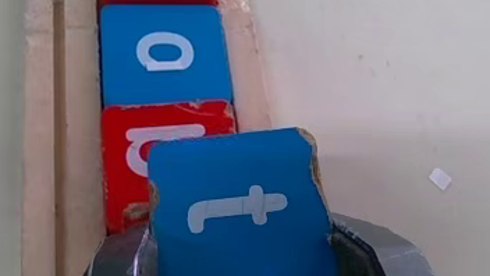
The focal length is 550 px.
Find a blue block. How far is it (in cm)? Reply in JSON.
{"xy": [163, 52], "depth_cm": 13.9}
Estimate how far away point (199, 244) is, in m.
0.092
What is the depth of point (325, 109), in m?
0.152
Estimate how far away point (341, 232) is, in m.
0.089
